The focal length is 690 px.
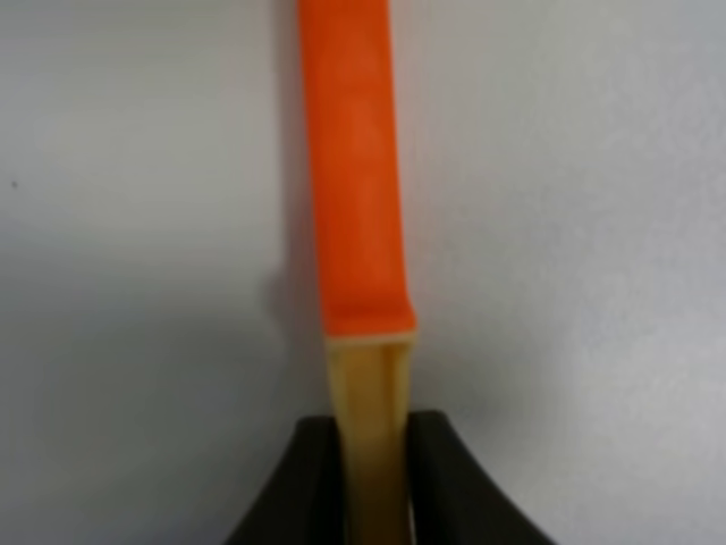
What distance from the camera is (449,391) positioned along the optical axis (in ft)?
0.390

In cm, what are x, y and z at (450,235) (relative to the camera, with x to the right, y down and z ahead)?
(1.4, -0.7, 11.5)

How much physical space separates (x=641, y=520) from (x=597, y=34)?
0.084 metres

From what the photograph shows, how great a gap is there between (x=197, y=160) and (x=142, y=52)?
19 mm

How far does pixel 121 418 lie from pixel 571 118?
0.091 m

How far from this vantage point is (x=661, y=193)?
11.7cm

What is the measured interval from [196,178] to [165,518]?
59 millimetres

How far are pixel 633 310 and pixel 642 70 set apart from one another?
40mm

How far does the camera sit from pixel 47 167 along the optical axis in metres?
0.112

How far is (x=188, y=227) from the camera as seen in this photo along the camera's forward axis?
115 millimetres

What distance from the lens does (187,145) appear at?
4.48 inches

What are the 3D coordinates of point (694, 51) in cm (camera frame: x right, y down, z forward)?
(5.4, -3.7, 11.5)

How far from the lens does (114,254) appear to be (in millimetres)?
115

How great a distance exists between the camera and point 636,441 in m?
0.123

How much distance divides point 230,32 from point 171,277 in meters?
0.041

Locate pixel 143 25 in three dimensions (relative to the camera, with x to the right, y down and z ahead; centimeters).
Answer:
(-3.6, -4.0, 11.1)

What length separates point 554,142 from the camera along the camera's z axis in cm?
11.5

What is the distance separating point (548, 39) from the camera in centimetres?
11.3
